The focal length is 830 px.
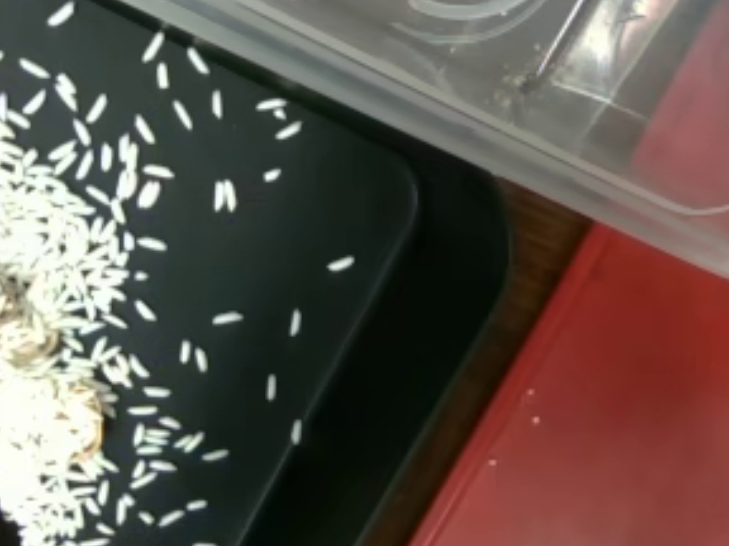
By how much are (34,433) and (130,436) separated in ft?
0.073

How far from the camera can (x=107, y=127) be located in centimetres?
18.3

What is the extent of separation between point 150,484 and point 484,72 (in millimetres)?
133

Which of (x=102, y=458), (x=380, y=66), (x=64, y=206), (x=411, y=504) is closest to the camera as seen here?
(x=380, y=66)

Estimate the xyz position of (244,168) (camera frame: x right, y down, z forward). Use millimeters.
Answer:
(-28, -25, 192)

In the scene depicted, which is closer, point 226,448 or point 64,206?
point 64,206

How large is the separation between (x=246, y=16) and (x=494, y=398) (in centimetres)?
15.7

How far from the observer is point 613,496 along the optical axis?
0.247 meters

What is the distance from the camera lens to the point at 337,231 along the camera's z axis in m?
0.201

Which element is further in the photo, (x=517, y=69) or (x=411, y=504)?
(x=411, y=504)

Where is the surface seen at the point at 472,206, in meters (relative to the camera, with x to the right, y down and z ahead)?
(0.026, -0.016, 0.193)

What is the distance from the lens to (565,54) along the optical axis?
0.192 m

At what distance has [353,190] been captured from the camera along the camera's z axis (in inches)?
7.80

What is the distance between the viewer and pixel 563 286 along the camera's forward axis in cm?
21.9

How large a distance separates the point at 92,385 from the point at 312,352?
0.053m

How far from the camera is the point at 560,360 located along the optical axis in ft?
0.743

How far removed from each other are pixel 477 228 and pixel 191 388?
8.1 cm

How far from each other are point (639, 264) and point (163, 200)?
0.125 m

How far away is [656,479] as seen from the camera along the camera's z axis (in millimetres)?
248

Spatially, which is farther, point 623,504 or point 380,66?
point 623,504

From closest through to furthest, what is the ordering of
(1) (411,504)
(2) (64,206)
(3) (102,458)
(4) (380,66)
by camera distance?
(4) (380,66) → (2) (64,206) → (3) (102,458) → (1) (411,504)

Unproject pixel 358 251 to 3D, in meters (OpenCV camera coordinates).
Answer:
(-0.001, -0.006, 0.204)

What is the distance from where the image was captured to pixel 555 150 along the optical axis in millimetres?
103
